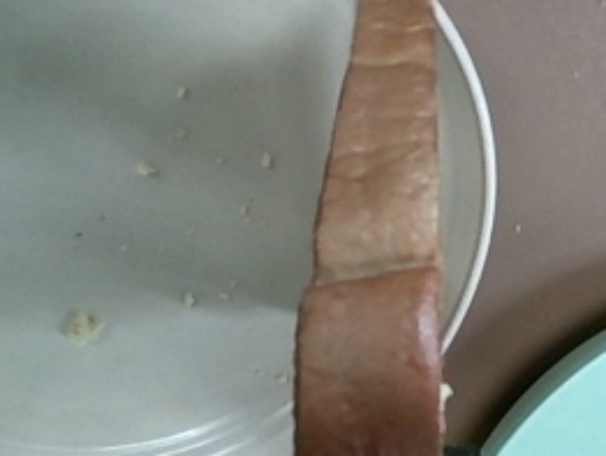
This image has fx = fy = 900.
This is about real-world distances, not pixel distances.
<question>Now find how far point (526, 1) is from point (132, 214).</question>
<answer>0.131m</answer>
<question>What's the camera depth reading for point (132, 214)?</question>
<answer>0.251m</answer>
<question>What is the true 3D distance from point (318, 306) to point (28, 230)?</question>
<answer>0.143m</answer>
